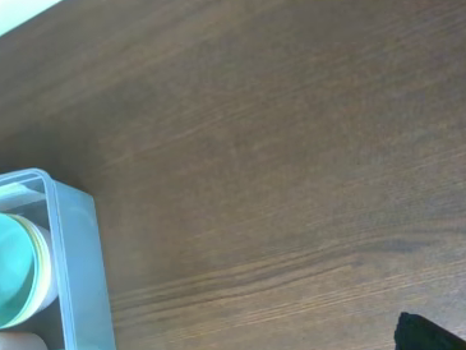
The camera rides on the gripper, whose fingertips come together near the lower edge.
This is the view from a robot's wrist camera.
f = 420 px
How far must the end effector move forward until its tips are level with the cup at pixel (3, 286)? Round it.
Still 12 in.
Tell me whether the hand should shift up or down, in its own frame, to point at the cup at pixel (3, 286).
It's down.
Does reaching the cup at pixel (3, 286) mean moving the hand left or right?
Left!
